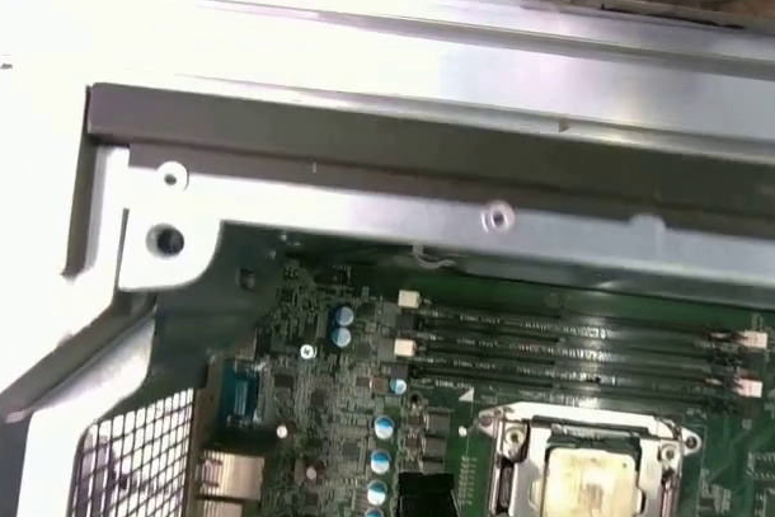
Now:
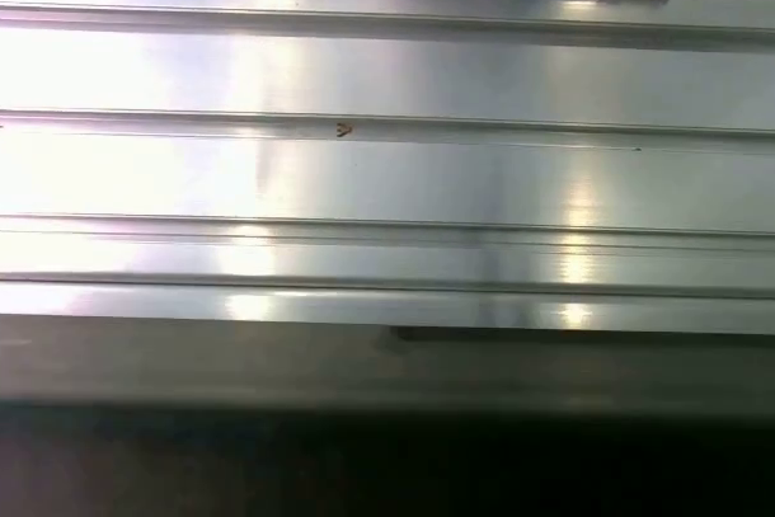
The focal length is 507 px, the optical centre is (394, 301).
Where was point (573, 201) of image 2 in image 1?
hidden
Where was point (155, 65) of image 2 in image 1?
[432, 64]
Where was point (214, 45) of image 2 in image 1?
[478, 53]
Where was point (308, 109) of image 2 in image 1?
[543, 109]
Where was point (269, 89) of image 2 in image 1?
[516, 91]
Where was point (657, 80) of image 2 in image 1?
out of view
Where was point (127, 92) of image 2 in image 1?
[409, 83]
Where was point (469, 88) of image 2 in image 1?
[665, 104]
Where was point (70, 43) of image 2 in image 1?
[371, 43]
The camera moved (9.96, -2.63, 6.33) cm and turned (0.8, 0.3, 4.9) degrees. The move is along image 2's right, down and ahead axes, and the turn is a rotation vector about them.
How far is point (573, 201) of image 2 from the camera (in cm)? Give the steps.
Match in image 1: hidden, so can't triangulate
Depth by eye ≈ 20.0 cm
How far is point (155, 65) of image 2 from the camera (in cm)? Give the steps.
Match in image 1: (432, 64)
Lens distortion: small
Corrected for the turn = (432, 64) rotated by (-0.8, -0.3, -4.9) degrees = (409, 70)
Shift in x = 409 - 155 = 254 px
Pixels from centre = 409 - 394 = 15 px
Depth = (focal length × move right - pixels from centre × move ahead) / shift = (507 × 9.96 - 15 × 6.33) / 254 = (5049.72 - 94.95) / 254 = 4954.77 / 254 = 19.5 cm
